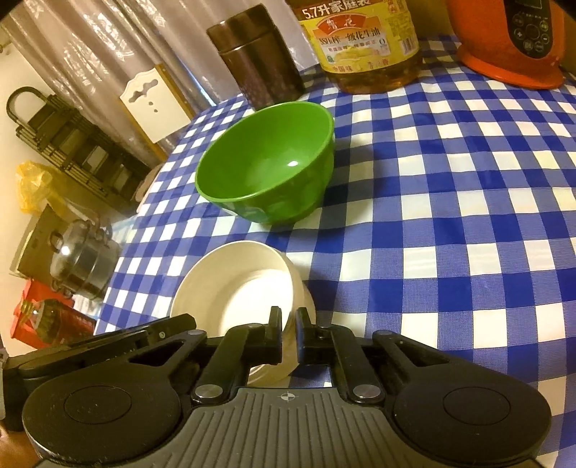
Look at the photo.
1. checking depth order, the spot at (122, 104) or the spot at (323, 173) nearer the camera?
The spot at (323, 173).
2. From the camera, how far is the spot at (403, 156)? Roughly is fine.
26cm.
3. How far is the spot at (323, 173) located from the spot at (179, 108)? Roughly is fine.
126cm.
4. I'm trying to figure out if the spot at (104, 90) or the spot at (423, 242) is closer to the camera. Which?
The spot at (423, 242).
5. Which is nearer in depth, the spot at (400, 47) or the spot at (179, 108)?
The spot at (400, 47).
